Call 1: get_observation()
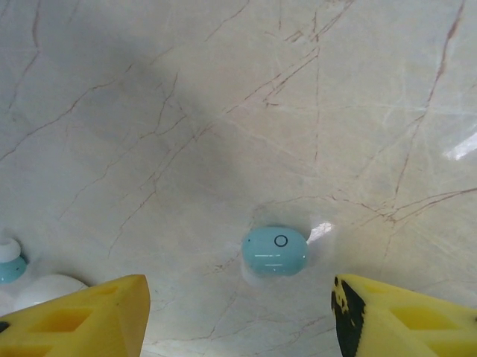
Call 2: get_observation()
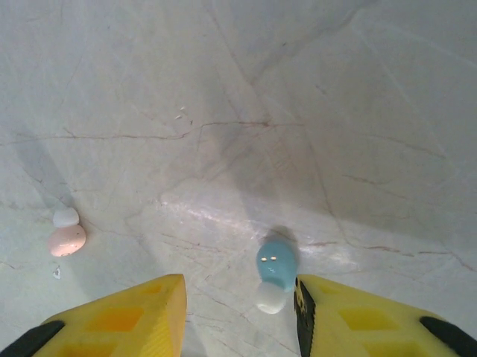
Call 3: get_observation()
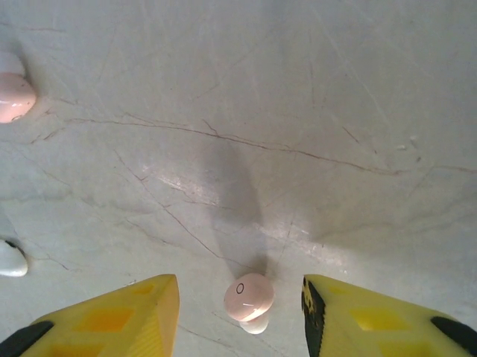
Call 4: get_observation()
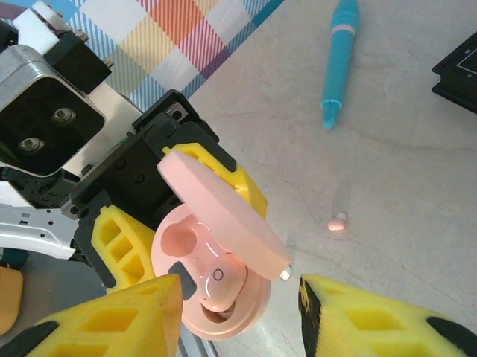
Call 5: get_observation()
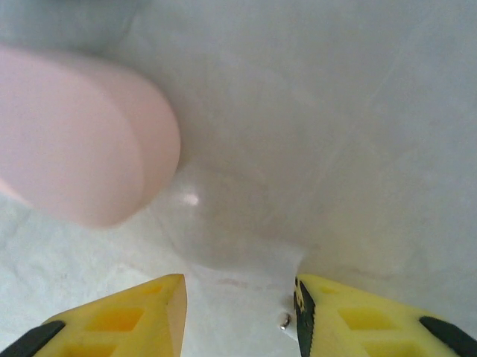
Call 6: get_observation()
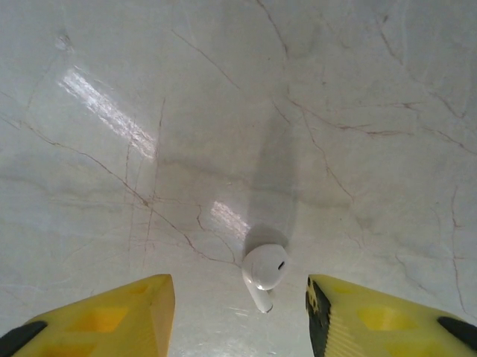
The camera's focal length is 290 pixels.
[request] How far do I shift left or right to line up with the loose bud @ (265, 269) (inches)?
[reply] 0.4 in right
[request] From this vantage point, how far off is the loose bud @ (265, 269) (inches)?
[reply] 4.4 in
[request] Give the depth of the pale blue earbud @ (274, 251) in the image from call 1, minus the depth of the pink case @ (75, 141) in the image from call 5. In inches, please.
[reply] 1.1 in
